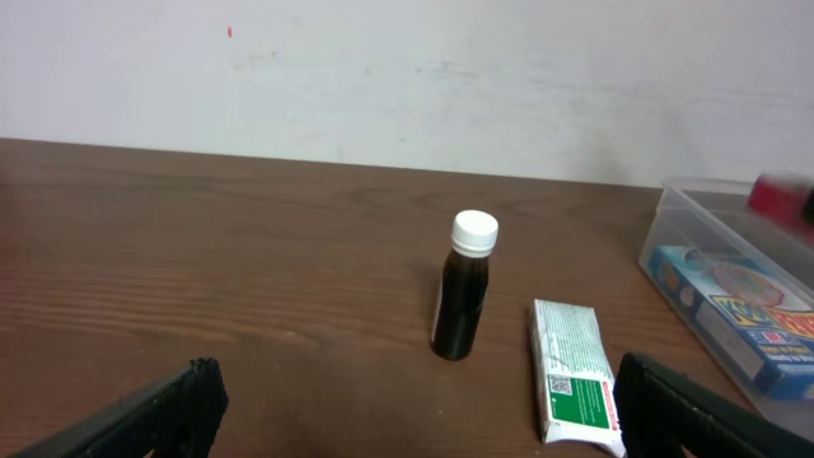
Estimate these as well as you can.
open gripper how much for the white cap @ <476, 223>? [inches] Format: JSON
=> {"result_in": 1.1}
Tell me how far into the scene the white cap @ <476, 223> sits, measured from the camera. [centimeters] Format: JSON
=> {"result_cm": 27.1}
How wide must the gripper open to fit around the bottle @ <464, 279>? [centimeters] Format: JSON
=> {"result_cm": 3.2}
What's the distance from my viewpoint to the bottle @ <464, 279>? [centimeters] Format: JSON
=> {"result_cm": 28.1}
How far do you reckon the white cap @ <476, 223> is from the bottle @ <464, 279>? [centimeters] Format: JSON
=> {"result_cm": 3.9}
